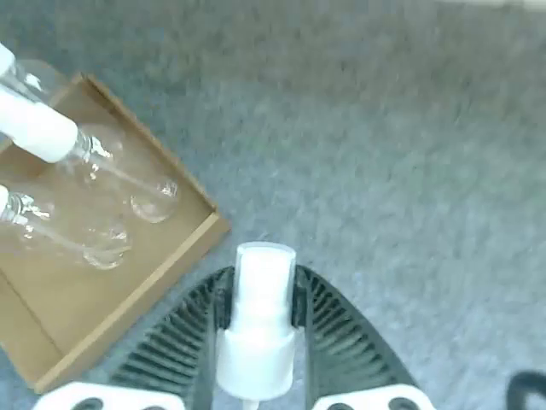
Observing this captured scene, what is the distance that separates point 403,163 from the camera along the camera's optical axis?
274 millimetres

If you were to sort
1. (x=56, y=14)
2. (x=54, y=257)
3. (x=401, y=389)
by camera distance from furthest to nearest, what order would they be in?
1. (x=56, y=14)
2. (x=54, y=257)
3. (x=401, y=389)

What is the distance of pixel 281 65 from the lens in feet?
0.988

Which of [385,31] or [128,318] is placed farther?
[385,31]

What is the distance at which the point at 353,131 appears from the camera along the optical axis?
0.930 ft

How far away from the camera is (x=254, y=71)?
303 mm

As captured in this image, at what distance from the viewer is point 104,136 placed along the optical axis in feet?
0.959

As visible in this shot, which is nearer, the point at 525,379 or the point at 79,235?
the point at 525,379

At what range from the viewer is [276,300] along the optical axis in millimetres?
112

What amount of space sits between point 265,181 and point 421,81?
13.6cm

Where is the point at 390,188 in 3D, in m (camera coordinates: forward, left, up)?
(0.272, -0.076, 0.012)

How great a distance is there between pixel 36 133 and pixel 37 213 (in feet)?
0.520

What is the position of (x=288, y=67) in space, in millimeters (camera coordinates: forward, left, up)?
(300, -5, 107)

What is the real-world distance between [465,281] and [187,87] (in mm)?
249

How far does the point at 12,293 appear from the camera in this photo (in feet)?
0.911

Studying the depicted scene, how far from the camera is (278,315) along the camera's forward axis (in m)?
0.112

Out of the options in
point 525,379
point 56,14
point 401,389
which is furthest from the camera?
point 56,14

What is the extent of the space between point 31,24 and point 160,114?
157 millimetres

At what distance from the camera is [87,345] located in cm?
23.0

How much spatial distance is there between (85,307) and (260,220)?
14.0 centimetres

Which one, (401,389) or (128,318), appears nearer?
(401,389)

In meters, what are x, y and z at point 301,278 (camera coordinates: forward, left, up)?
(0.118, -0.006, -0.023)

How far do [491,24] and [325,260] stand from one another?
0.213 m
